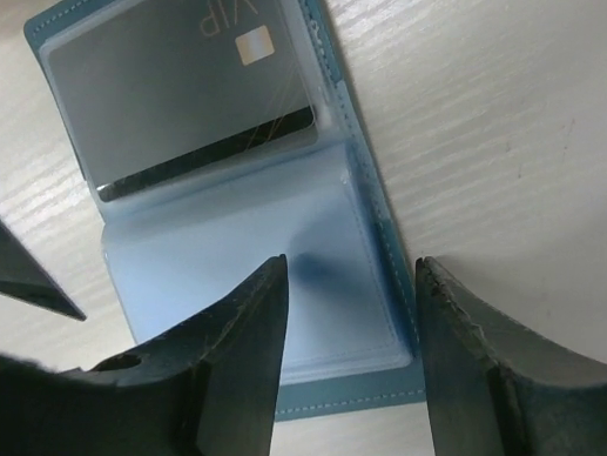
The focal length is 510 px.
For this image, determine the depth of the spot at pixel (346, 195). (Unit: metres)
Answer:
around 0.148 metres
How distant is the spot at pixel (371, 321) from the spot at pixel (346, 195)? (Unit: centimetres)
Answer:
around 3.9 centimetres
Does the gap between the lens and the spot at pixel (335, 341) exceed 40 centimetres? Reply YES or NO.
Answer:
NO
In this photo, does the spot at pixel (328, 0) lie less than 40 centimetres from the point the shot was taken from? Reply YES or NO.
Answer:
YES
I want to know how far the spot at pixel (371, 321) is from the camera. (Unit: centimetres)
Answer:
around 15.3 centimetres
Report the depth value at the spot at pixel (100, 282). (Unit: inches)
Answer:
around 8.1 inches
